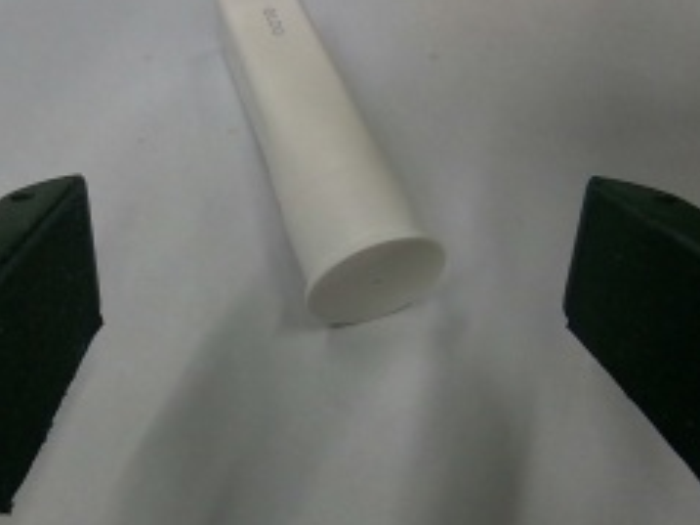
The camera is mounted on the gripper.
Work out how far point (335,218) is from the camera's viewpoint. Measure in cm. 11.2 cm
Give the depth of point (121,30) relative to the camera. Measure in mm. 169 mm
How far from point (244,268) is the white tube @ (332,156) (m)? 0.031 m
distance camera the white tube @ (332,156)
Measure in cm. 11.8 cm
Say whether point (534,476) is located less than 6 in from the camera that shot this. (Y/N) Y
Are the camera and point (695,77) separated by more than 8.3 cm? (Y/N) Y
